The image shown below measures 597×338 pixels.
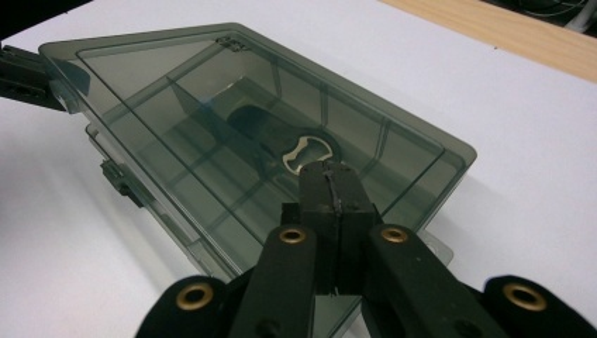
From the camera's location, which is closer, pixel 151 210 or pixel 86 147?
pixel 151 210

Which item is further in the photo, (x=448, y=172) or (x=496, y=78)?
(x=496, y=78)

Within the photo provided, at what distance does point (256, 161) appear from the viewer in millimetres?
214

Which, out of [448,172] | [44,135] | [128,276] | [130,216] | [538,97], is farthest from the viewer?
[44,135]

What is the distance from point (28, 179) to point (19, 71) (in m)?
0.10

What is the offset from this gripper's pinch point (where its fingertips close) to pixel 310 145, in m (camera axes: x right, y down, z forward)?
(0.000, -0.023, 0.106)

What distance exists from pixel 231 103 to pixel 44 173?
5.94 inches

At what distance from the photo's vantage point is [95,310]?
0.17 m

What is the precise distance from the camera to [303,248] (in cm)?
6.8

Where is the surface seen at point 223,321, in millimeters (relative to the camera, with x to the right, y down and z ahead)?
(-13, 28, 55)

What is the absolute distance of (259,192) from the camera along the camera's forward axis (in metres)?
0.20

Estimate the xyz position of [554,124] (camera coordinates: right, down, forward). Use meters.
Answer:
(0.182, -0.031, 0.216)

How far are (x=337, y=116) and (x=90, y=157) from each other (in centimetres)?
19.1

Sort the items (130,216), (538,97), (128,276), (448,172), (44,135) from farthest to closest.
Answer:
(44,135) → (538,97) → (130,216) → (128,276) → (448,172)

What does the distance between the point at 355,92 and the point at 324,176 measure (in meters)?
0.11

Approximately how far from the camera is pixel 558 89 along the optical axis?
0.23 meters

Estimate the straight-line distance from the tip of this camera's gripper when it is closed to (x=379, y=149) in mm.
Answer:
102

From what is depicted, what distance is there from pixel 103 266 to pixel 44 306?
3.5 cm

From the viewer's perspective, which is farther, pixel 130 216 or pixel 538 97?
pixel 538 97

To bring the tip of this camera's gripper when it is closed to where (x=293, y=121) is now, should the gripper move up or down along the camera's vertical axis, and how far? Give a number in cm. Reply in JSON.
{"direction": "up", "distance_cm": 4.2}

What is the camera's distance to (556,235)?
0.17 m

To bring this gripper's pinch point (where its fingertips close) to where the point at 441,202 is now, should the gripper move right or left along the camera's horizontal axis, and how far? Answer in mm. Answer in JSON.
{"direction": "right", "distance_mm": 61}

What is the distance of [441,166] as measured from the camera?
0.17 metres

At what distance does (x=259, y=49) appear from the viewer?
23.3 centimetres

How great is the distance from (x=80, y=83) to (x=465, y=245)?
0.783 feet

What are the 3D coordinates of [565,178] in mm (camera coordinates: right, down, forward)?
(169, 6, 192)

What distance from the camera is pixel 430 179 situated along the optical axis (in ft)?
0.54
